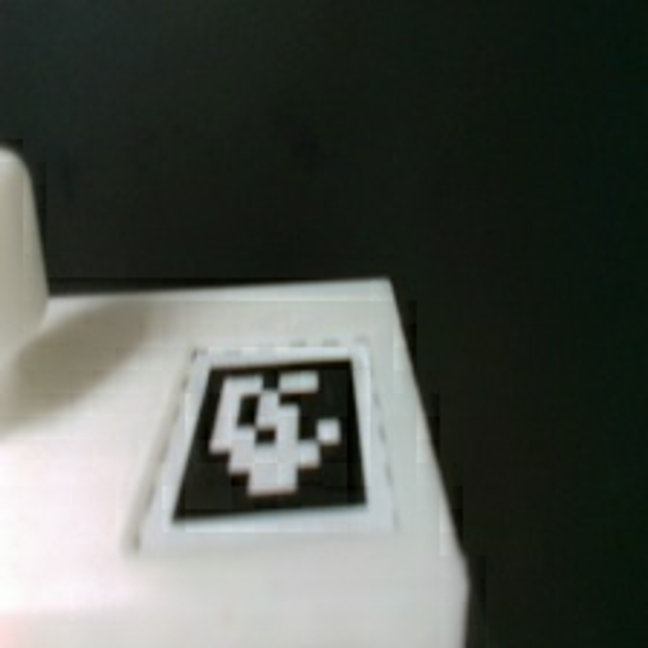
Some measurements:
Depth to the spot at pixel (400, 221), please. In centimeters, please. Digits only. 13.1
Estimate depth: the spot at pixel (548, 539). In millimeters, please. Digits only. 153
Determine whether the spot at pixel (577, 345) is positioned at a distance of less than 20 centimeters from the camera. Yes
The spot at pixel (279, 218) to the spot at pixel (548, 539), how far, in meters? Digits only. 0.107
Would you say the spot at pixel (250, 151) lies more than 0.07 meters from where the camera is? Yes
